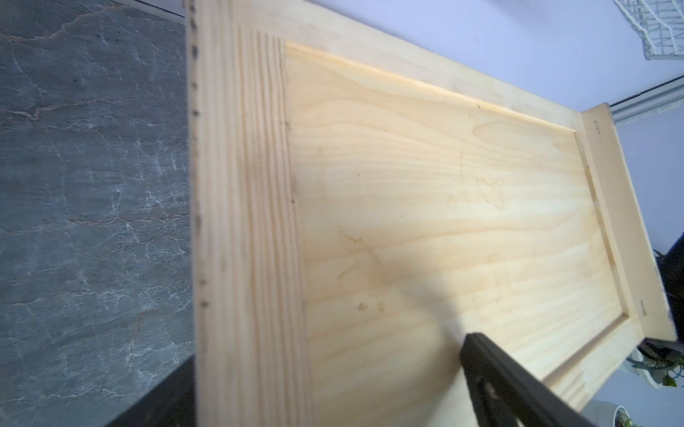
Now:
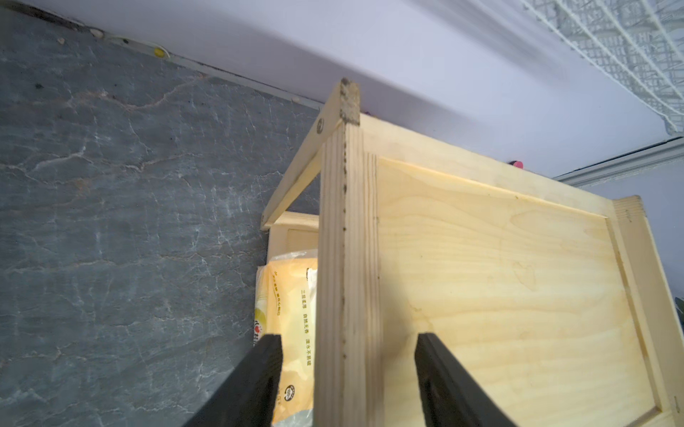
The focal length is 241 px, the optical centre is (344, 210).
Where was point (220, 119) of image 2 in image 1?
[143, 60]
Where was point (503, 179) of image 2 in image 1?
[462, 83]
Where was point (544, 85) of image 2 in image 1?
[521, 22]
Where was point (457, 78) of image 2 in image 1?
[425, 12]
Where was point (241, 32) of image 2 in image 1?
out of view
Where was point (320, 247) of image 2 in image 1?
moved
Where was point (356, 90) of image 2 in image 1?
moved
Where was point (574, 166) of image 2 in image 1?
hidden
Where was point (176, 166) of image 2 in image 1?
[85, 114]
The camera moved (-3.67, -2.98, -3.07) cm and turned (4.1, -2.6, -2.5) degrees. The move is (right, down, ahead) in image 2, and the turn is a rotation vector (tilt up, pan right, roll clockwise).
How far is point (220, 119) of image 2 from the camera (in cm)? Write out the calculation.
Same point in image 1: (143, 60)
Lens distortion: small, but non-square pixels can throw off triangulation
Depth by eye ~ 29.7 cm
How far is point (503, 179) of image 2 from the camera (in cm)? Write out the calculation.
Same point in image 1: (462, 83)
Lens distortion: small, but non-square pixels can throw off triangulation
Depth by eye ~ 15.7 cm
